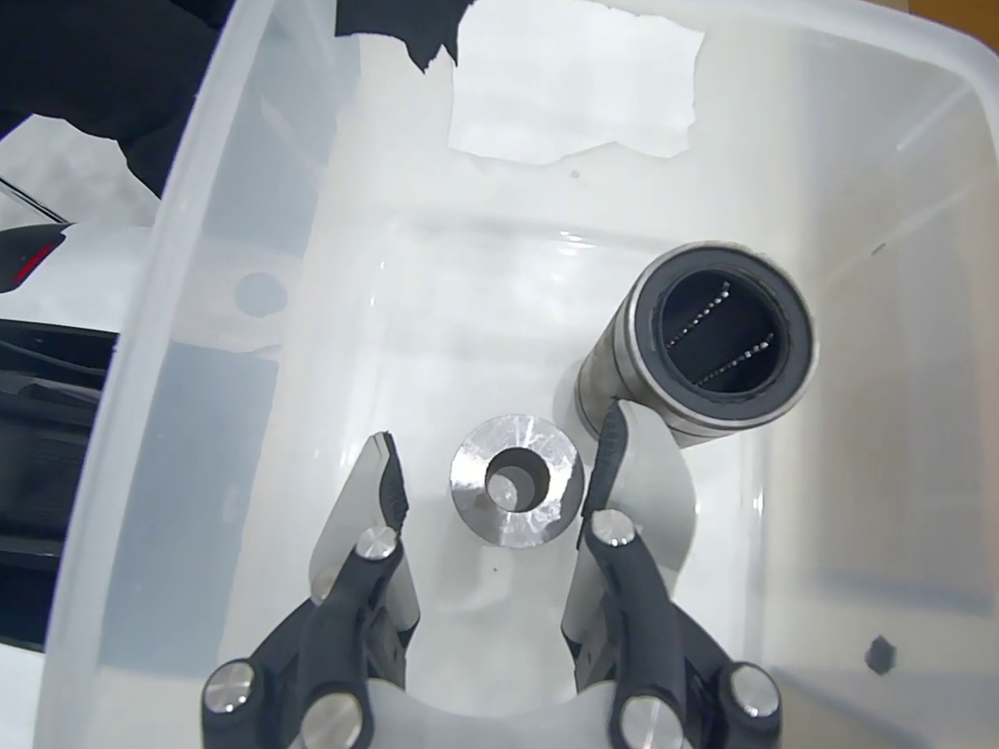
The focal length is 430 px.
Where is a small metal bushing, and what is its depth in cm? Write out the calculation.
Pixel: (515, 472)
Opposite edges: (516, 414), (516, 547)
Apparent size = 547 - 414 = 133 px
Physical size: about 3.7 cm
Depth = focal length * physical size / apparent size = 430 * 3.7 / 133 = 12.0 cm
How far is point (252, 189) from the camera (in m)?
0.098
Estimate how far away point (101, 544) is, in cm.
7.0
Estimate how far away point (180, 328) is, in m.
0.080
